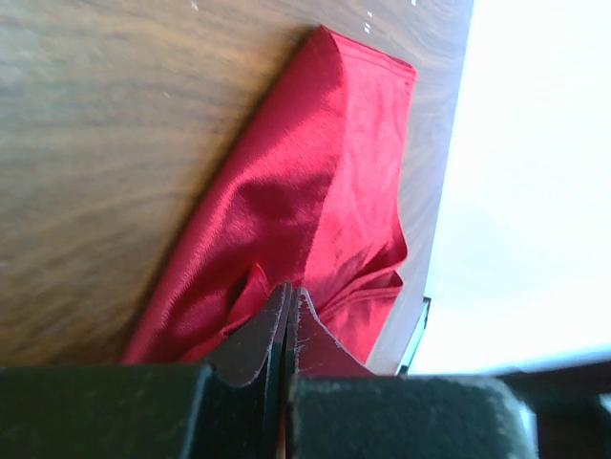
Q1. Which of these is closer to the viewer: the surface at (x=173, y=279) or the napkin @ (x=305, y=182)?
A1. The surface at (x=173, y=279) is closer to the camera.

Q2. Tell me the distance from the viewpoint to the surface at (x=495, y=54). Measure in meters. No need to be exact.
A2. Estimated at 0.58 m.

Q3. Estimate how far from the lens the surface at (x=489, y=419) is. Measure in meters. No need to be exact.
A3. Roughly 0.03 m from the viewpoint.

Q4. Is the surface at (x=367, y=336) nearer the camera than the surface at (x=387, y=348) is?
A4. yes

Q5. Depth estimate for the surface at (x=47, y=322), please. Measure in meters. No need to be exact.
A5. Around 0.08 m.

Q6. What's the camera depth reading for the surface at (x=125, y=210)? Measure in meters. No need to be exact.
A6. Looks like 0.09 m.

Q7. Straight-line distance, the surface at (x=125, y=210) to the napkin @ (x=305, y=182)? Measure in meters. No need to be exact.
A7. approx 0.07 m

